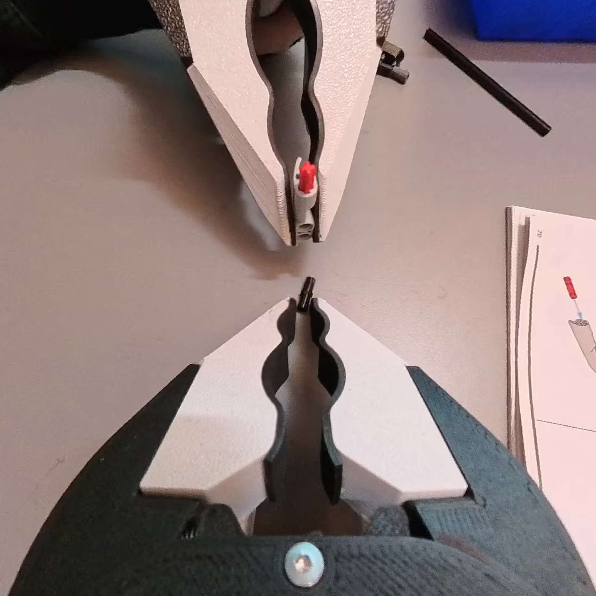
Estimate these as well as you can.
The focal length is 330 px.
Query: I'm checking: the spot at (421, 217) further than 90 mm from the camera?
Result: yes
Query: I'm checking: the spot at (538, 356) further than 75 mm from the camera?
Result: yes
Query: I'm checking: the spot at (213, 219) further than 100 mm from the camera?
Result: yes
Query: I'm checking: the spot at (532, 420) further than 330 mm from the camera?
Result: no
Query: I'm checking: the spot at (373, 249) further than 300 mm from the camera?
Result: no
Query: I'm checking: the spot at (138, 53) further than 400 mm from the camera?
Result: no
